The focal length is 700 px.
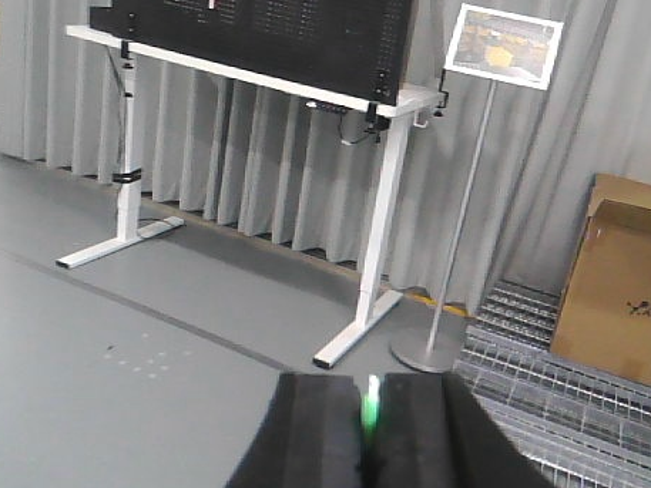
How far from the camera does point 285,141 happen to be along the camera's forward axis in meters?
2.84

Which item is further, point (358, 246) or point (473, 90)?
point (358, 246)

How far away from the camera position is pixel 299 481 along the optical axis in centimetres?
9.2

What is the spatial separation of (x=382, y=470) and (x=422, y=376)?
2.6cm

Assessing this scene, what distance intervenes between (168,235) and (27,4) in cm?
129.1

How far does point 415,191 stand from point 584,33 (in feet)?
2.66

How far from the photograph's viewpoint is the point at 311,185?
2.85m

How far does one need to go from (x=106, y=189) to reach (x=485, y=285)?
1839mm

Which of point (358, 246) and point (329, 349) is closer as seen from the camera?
point (329, 349)

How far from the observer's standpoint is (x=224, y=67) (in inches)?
82.52

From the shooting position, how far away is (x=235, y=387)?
204.2 cm

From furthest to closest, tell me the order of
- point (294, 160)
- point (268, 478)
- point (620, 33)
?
1. point (294, 160)
2. point (620, 33)
3. point (268, 478)

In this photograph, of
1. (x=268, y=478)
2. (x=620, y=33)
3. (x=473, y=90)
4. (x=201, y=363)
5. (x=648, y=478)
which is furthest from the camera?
(x=473, y=90)

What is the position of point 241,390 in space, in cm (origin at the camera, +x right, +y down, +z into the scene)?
(-23.7, 41.9, 203.0)

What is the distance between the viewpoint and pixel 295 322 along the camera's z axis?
8.006 ft

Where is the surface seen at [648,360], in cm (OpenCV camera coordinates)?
(91.5, 33.1, 195.4)

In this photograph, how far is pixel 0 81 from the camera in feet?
11.44

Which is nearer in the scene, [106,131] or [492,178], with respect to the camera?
[492,178]

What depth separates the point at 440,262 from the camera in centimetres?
271.9

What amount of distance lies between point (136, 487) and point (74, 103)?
223.2cm

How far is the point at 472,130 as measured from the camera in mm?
2532

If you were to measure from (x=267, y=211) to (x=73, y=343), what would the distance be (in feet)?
3.61

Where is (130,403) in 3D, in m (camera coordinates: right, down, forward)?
(-0.511, 0.421, 1.903)
